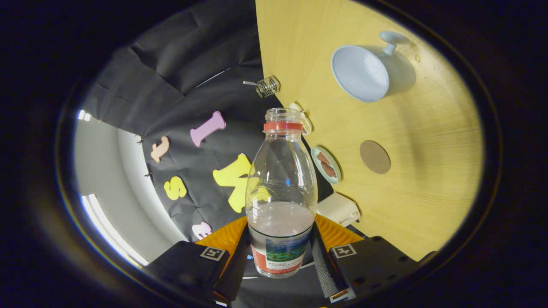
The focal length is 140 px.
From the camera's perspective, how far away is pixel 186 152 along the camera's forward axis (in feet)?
2.918

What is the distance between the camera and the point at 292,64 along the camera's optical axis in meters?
0.360

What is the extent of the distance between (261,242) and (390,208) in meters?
0.444

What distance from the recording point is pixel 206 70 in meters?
0.743

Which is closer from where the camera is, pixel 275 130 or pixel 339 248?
pixel 339 248

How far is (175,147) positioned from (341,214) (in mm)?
1212

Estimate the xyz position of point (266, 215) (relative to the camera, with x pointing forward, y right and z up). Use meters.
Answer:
(0.095, -0.009, -0.048)

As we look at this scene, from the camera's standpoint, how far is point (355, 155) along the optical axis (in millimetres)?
391

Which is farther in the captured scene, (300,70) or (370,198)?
(370,198)

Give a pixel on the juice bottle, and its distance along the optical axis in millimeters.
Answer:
(281, 192), 94 millimeters

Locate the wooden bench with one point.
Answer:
(428,179)

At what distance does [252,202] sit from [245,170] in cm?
76.0

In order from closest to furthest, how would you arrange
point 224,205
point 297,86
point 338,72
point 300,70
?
point 338,72 < point 300,70 < point 297,86 < point 224,205

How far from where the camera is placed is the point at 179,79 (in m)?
0.683

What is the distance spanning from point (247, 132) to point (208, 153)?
0.319 m

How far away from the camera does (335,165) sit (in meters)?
0.509

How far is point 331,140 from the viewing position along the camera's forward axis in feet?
1.621

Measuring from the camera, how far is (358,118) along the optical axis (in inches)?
11.33

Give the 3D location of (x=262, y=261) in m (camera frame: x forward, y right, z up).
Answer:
(0.100, -0.016, -0.113)
